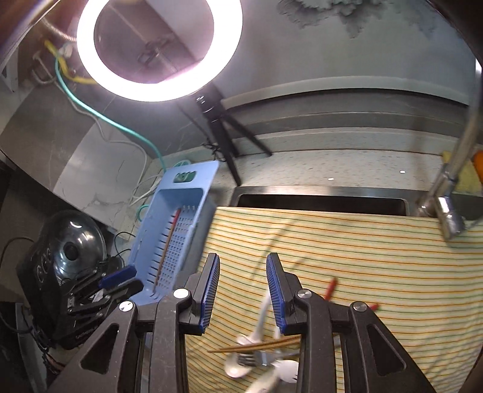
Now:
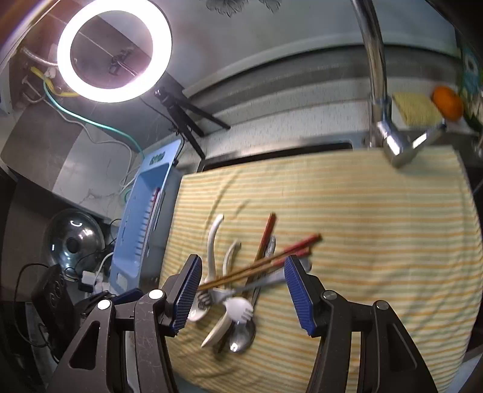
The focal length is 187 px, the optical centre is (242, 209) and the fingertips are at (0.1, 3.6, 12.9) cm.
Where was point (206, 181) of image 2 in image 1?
[250, 220]
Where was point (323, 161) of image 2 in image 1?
[385, 226]
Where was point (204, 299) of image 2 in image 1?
[247, 358]
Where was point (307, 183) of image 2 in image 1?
[370, 250]
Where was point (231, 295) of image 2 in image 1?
[281, 357]
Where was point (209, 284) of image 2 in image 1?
[255, 346]
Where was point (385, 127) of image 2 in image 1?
[448, 204]
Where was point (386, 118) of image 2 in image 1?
[450, 195]
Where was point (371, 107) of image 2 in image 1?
[440, 180]
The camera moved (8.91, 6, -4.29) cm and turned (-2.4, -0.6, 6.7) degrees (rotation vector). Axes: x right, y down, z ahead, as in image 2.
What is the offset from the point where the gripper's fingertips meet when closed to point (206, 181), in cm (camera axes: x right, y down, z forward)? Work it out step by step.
Same point in image 1: (250, 220)
Lens distortion: small
Without the rotation = (250, 220) rotated by (2.4, 0.6, -6.7) degrees = (253, 211)
Parallax in x = 253 - 206 = 47 px
Pixels from centre = 253 - 242 = 11 px
Depth = (focal length * move right - pixels from centre * move ahead) / parallax = (187 * 8.91 - 11 * (-4.29)) / 47 = (1666.17 - (-47.19)) / 47 = 1713.36 / 47 = 36.5 cm
Right of the camera: about -7.4 cm
Down from the camera: about -5.7 cm
From the fingertips = (right, down, depth) - fingertips = (-7.4, -5.7, 36.5) - (0.1, 3.6, 12.9) = (-7.5, -9.3, 23.6) cm
Would the fingertips close on that exact spot? no
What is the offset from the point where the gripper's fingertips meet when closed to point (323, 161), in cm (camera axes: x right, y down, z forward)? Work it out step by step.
Same point in image 1: (385, 226)
Lens distortion: too large to triangulate
Depth: about 24.1 cm
Right of the camera: about 11.4 cm
Down from the camera: about -6.8 cm
From the fingertips = (right, down, depth) - fingertips = (11.4, -6.8, 24.1) - (0.1, 3.6, 12.9) = (11.3, -10.4, 11.2) cm
Would the fingertips close on that exact spot? no
